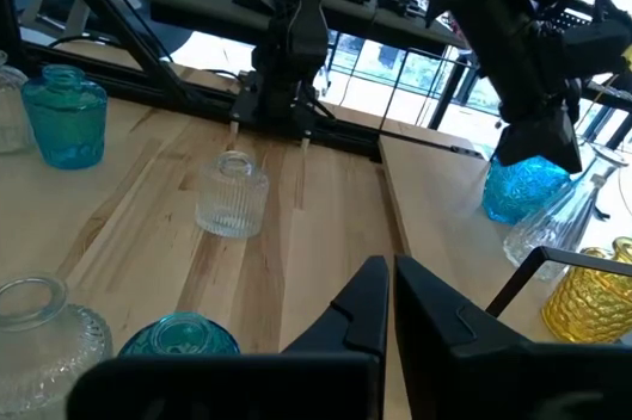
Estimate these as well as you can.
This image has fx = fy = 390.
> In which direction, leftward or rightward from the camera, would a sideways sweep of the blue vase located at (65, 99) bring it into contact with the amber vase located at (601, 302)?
rightward
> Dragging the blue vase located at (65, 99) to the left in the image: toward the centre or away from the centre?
away from the centre
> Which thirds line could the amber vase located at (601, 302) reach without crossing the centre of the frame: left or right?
right
